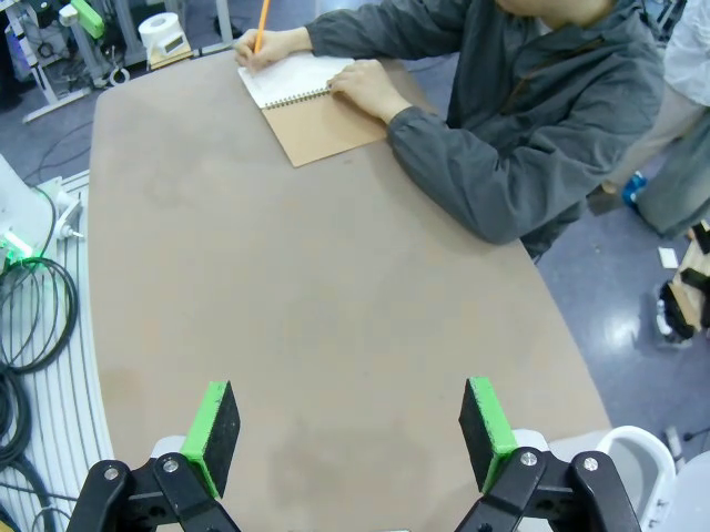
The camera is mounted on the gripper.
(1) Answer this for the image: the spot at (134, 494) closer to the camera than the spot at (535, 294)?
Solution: Yes
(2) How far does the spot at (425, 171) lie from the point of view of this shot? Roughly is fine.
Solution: 21 inches
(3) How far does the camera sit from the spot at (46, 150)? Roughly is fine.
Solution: 67 inches
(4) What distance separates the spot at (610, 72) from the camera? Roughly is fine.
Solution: 16 inches
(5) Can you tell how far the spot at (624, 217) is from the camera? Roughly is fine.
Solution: 69 inches
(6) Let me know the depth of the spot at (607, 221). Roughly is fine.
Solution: 68 inches
